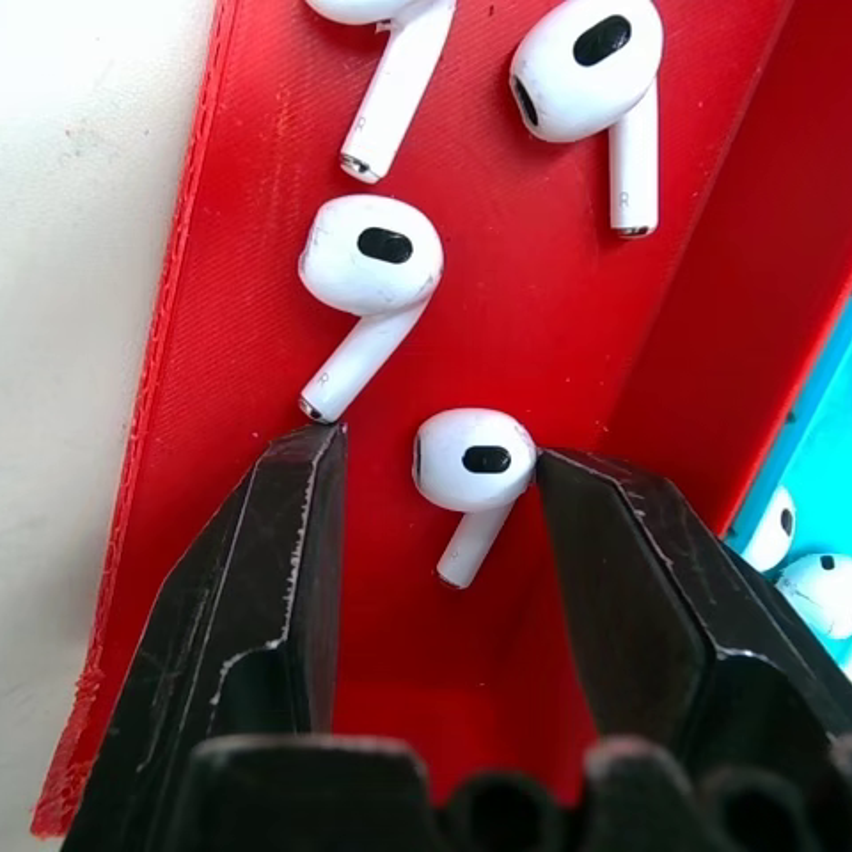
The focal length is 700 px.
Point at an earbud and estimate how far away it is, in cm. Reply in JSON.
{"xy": [584, 70], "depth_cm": 8.1}
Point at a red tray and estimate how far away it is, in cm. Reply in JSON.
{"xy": [659, 350], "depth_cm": 10.4}
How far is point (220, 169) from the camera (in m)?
0.089
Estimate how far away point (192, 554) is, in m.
0.072
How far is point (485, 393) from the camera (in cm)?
10.6
